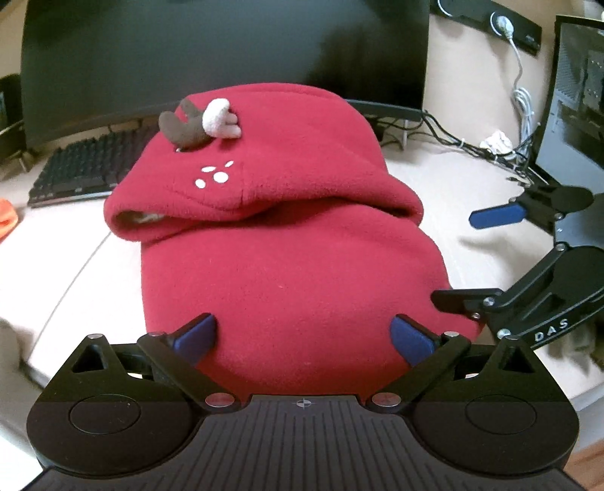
The distance from the black keyboard seen at <81, 166> to the dark monitor seen at <227, 49> is 28 centimeters.
Looking at the black keyboard seen at <81, 166> and the dark monitor seen at <227, 49>, what sits nearer the lens is the dark monitor.
The picture puts the spot at pixel <131, 101> at a depth of 31 centimeters.
From where the picture was taken, the spot at pixel <422, 150> is about 50 centimeters away.
A string stretched from the spot at pixel <419, 89> to the spot at pixel <444, 113> would measure 26 centimeters.
The distance between the lens and the spot at pixel <419, 89> is 30 centimeters.
